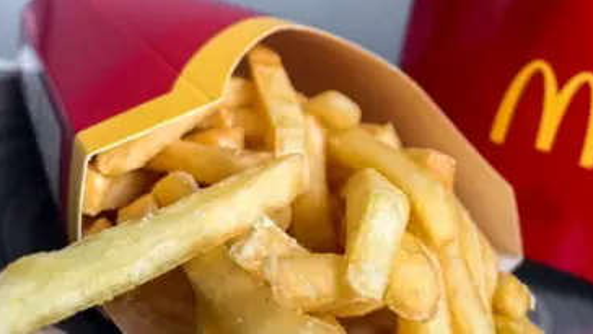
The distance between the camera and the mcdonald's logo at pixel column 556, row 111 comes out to 532 mm.
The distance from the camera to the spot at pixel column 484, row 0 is 541 mm.
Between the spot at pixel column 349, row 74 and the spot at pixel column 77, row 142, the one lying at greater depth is the spot at pixel column 349, row 74.
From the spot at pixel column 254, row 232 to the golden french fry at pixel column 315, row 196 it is 48 mm.
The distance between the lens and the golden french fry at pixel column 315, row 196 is 443 mm.
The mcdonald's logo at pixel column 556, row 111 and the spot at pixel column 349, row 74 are 65 mm apart.
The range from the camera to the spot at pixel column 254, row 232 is 397 mm.
